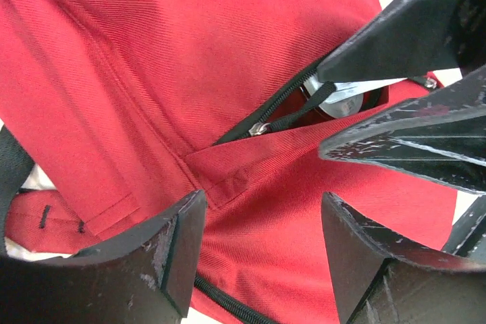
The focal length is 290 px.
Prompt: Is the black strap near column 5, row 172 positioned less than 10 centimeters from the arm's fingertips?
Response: Nope

